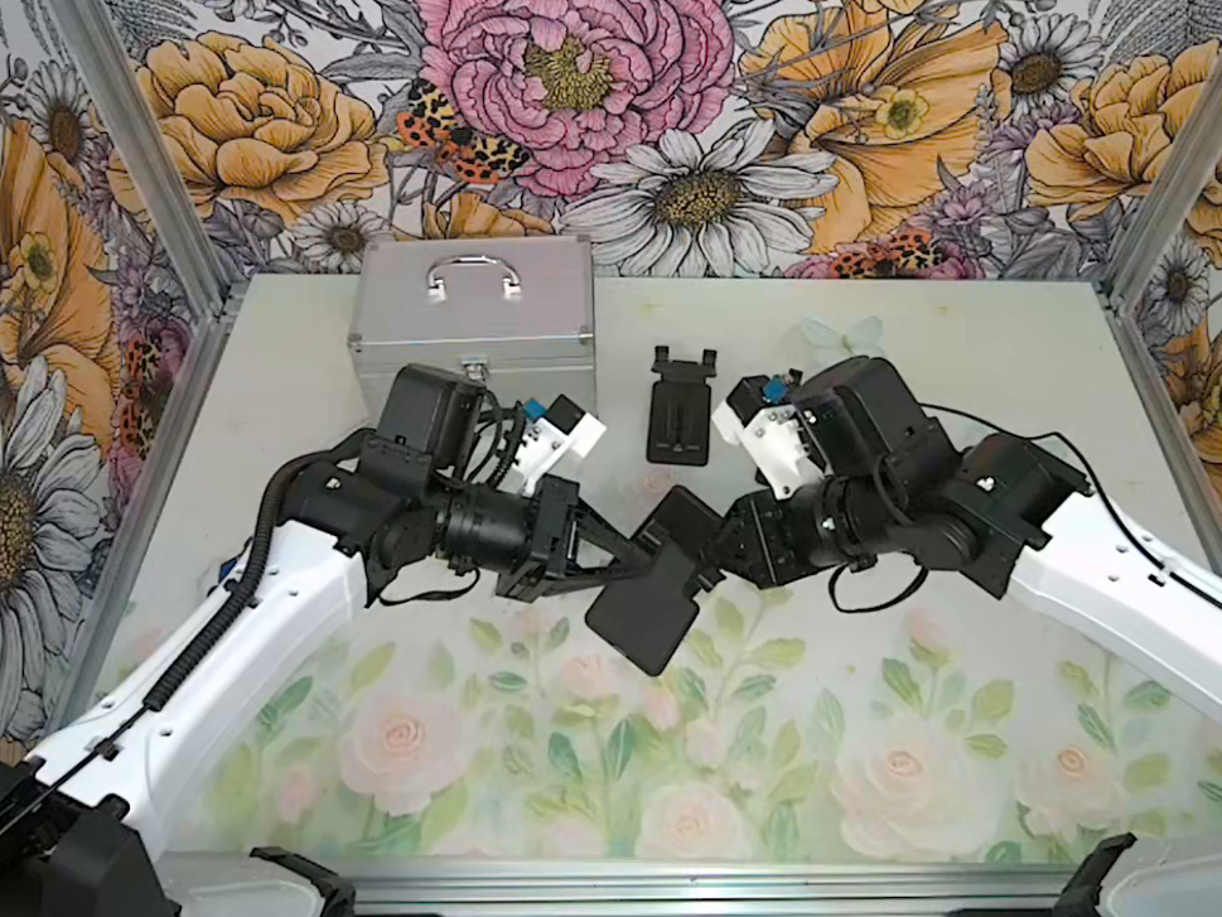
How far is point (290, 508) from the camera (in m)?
0.56
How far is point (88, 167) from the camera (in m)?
1.01
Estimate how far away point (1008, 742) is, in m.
0.88
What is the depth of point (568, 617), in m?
0.95
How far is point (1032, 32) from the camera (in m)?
1.01
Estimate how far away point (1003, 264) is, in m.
1.27
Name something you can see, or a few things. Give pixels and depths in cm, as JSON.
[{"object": "black folded phone stand front", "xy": [681, 405], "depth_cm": 102.9}]
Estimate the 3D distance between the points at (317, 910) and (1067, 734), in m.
0.65
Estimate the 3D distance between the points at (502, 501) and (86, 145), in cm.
67.3
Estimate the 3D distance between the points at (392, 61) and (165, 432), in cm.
52.7
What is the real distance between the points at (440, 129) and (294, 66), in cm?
16.7
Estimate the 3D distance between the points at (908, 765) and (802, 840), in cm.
12.0
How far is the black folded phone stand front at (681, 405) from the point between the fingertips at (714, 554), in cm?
29.5
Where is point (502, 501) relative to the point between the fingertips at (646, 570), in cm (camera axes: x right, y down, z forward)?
-10.2, -5.6, -3.7
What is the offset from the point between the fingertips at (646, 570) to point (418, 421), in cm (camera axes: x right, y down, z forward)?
-15.0, -11.5, -8.4
